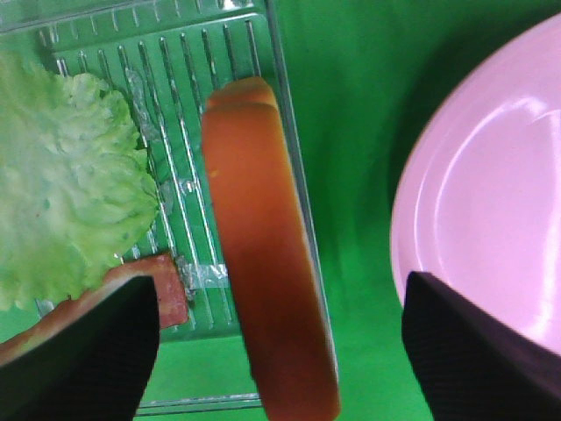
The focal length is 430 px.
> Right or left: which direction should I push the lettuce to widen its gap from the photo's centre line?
Left.
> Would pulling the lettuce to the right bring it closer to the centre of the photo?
Yes.
